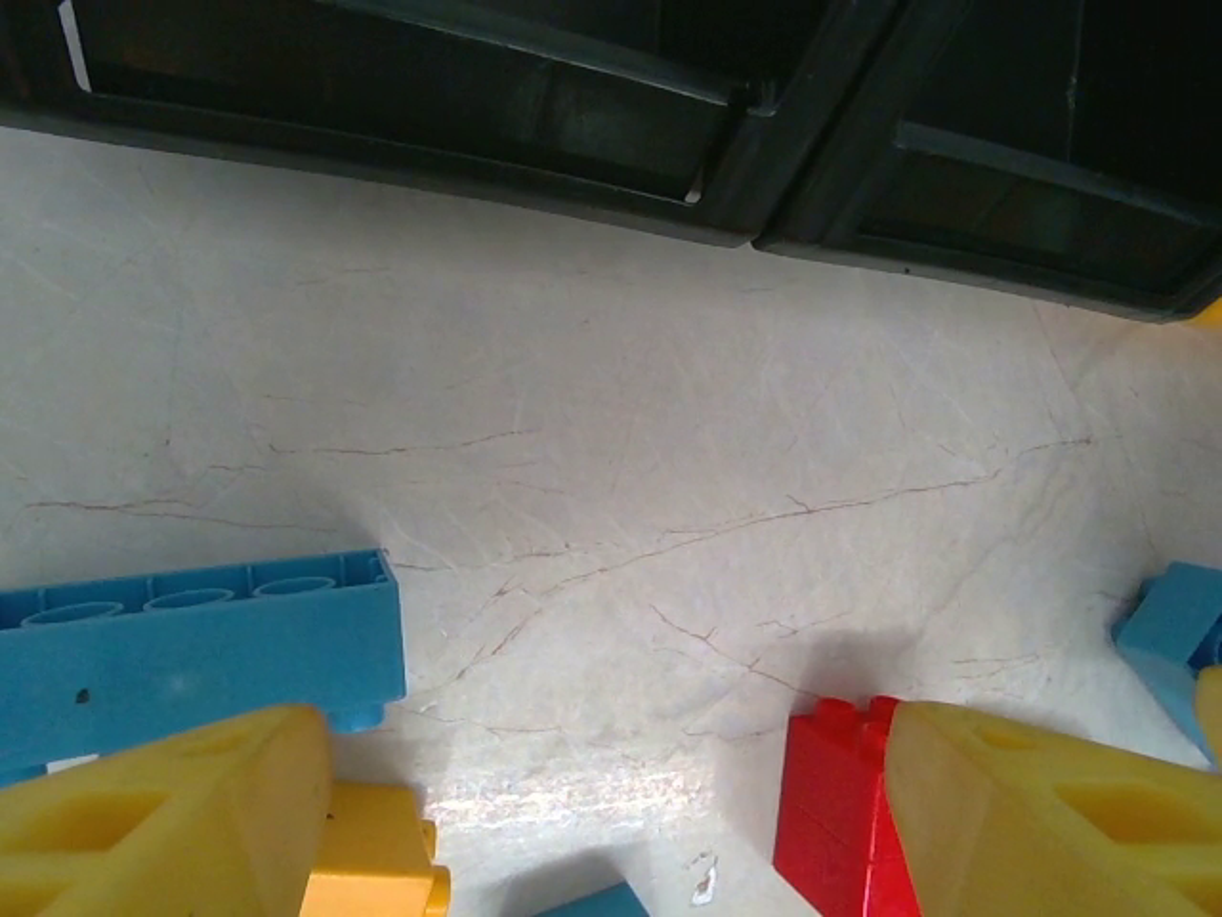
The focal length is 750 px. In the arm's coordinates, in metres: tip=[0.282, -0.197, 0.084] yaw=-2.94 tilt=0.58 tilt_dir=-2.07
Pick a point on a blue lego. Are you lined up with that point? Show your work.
Blue lego: pixel (111, 663)
Where the gripper would land: (479, 627)
Error right in the image ≈ -0.060 m
Error up in the image ≈ 0.007 m, ignoring height (the point only appears below the landing spot because of the viewpoint)
Image right, in the arm's axes = (cos(yaw), sin(yaw)) = (cos(-2.94), sin(-2.94)) = (-0.980, -0.200)
Image up, in the arm's axes = (-sin(yaw), cos(yaw)) = (0.200, -0.980)
Move = error right · image right + error up · image up = -0.060 · (-0.980, -0.200) + 0.007 · (0.200, -0.980) = (0.060, 0.005) m
Goal = tip + move = (0.282, -0.197) + (0.060, 0.005) = (0.342, -0.192) m
Length of the move = √(0.060² + 0.005²) = 0.060 m
Lined up (within 0.02 m)? 0.060 ≥ 0.02, so no
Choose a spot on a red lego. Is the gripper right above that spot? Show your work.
Red lego: pixel (837, 851)
Where the gripper would land: (479, 627)
Error right in the image ≈ 0.073 m
Error up in the image ≈ -0.053 m
Image right, in the arm's axes = (cos(yaw), sin(yaw)) = (cos(-2.94), sin(-2.94)) = (-0.980, -0.200)
Image up, in the arm's axes = (-sin(yaw), cos(yaw)) = (0.200, -0.980)
Move = error right · image right + error up · image up = 0.073 · (-0.980, -0.200) + (-0.053) · (0.200, -0.980) = (-0.082, 0.037) m
Goal = tip + move = (0.282, -0.197) + (-0.082, 0.037) = (0.200, -0.160) m
Length of the move = √((-0.082)² + 0.037²) = 0.090 m
Lined up (within 0.02 m)? 0.090 ≥ 0.02, so no
